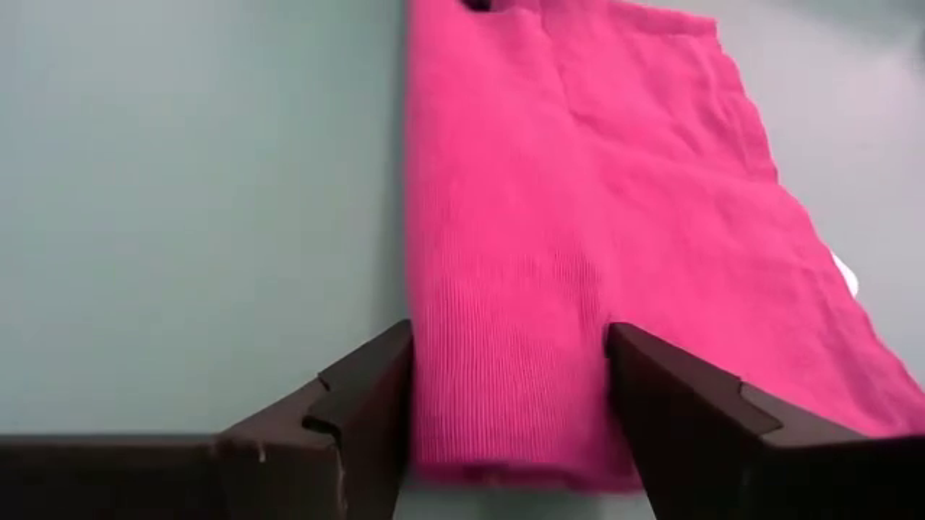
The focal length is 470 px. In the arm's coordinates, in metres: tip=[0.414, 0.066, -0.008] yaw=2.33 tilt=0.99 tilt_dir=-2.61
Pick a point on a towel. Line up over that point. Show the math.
Towel: at (580, 247)
Where the gripper would land: (513, 341)
Offset right in the image ≈ 0.014 m
Offset up in the image ≈ 0.022 m
Image right, in the arm's axes = (cos(yaw), sin(yaw)) = (cos(2.33), sin(2.33)) = (-0.688, 0.725)
Image up, in the arm's axes = (-sin(yaw), cos(yaw)) = (-0.725, -0.688)
Move = offset right × image right + offset up × image up = 0.014 × (-0.688, 0.725) + 0.022 × (-0.725, -0.688) = (-0.026, -0.005) m
Goal = tip + move = (0.414, 0.066) + (-0.026, -0.005) = (0.388, 0.061) m
Length of the move = √((-0.026)² + (-0.005)²) = 0.026 m
Lined up before moving (within 0.02 m)? 0.026 ≥ 0.02, so no
